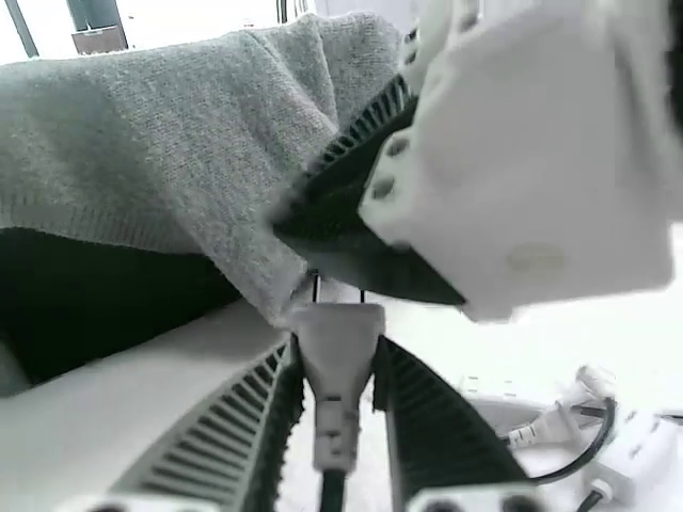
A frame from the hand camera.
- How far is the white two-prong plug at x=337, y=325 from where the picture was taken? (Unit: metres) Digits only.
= 0.132
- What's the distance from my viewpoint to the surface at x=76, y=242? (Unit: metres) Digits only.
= 0.376
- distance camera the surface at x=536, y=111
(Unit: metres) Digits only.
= 0.078
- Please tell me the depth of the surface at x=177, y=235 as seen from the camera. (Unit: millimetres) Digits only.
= 377
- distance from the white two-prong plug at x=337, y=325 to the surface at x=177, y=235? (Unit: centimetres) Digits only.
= 27.8
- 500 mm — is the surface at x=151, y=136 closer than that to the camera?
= yes
